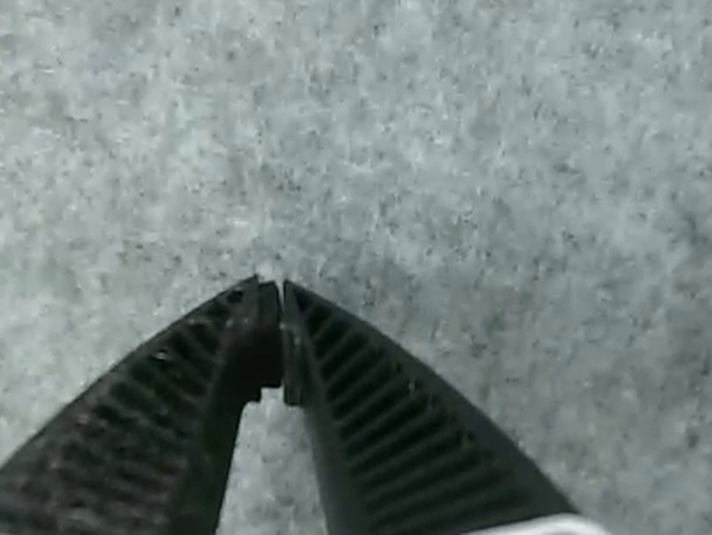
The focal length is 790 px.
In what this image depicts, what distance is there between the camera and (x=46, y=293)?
0.454 feet

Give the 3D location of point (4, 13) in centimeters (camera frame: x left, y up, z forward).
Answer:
(6.3, 4.5, 13.6)

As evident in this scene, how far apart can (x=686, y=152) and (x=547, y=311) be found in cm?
3.6

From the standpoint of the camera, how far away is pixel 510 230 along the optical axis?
0.137 m

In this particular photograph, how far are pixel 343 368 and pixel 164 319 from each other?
42 millimetres

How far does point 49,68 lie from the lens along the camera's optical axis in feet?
0.448

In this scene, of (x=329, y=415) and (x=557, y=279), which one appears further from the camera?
(x=557, y=279)

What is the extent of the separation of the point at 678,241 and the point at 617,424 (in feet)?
0.107

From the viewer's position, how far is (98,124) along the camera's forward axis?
0.449 feet

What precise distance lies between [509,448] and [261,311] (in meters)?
0.044

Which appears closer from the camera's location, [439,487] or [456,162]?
[439,487]

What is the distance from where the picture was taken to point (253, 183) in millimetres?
137

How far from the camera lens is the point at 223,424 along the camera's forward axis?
10.7cm

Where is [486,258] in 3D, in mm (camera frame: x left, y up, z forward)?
(-23, 2, 138)

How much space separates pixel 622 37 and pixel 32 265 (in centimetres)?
11.0

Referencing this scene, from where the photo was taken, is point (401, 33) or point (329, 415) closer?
point (329, 415)

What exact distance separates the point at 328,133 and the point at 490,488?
0.226 ft

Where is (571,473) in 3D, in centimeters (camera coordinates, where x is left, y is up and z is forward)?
(-3.6, -3.4, 13.9)

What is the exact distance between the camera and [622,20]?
136 mm

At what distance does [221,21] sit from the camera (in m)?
0.136

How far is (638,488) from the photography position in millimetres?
139
